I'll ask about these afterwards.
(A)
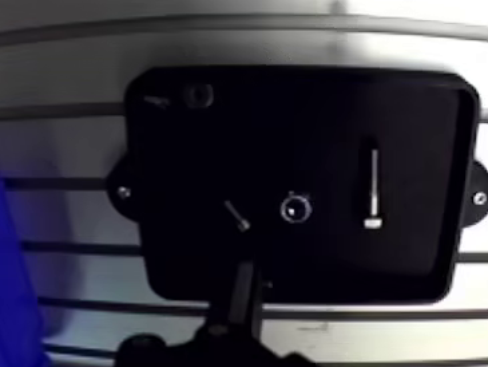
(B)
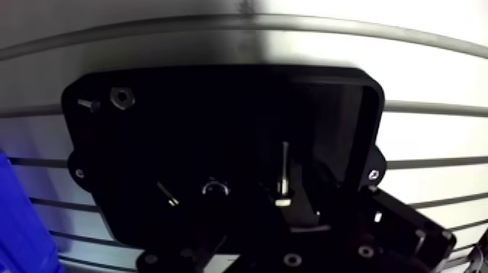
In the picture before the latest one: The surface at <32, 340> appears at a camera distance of 359 mm.
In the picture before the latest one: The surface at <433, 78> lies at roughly 269 mm from the camera.
